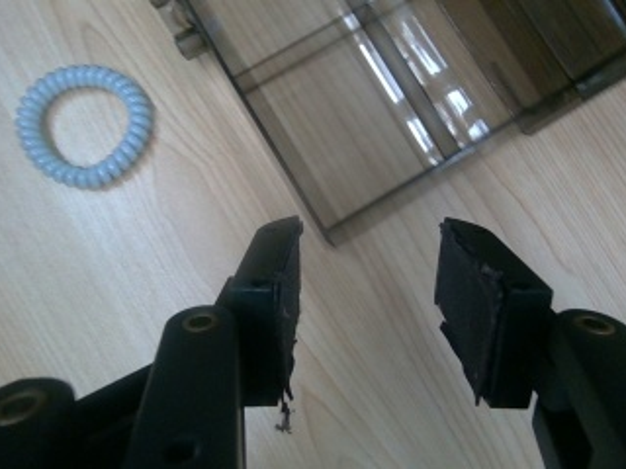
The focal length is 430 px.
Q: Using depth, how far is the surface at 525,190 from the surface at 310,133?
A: It comes to 10.1 cm.
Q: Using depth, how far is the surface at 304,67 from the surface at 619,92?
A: It comes to 14.9 cm.
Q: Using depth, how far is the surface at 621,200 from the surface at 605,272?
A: It comes to 3.5 cm.
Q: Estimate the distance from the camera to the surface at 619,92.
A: It's about 19.5 cm away.
